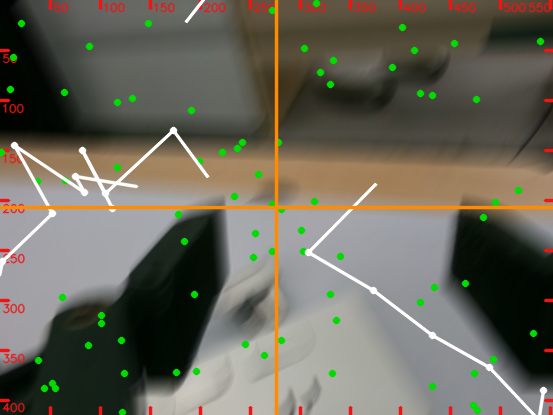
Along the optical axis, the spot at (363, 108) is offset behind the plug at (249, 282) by 147 cm.
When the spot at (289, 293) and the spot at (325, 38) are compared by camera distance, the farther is the spot at (325, 38).
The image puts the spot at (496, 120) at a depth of 144 cm.
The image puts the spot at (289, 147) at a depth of 155 cm.
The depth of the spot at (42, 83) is 138 cm.
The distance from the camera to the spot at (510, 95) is 155 cm.
